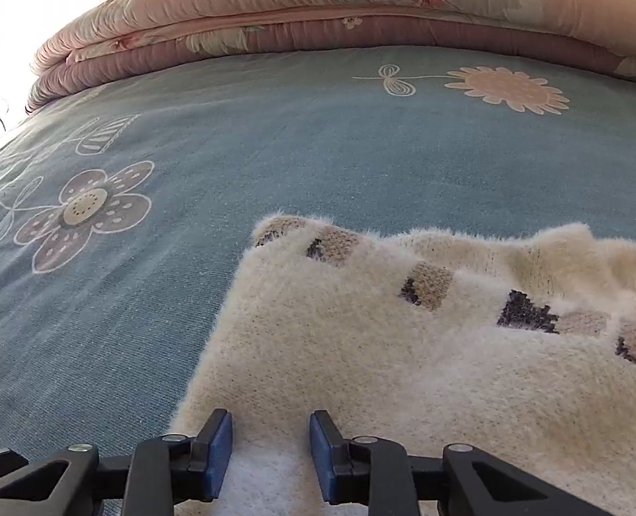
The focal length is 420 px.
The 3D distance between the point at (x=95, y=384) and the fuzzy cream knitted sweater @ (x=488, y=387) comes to 197 mm.
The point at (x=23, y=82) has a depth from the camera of 1317 mm.
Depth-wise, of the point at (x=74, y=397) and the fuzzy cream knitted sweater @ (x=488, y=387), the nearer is the fuzzy cream knitted sweater @ (x=488, y=387).
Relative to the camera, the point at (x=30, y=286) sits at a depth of 292 mm.
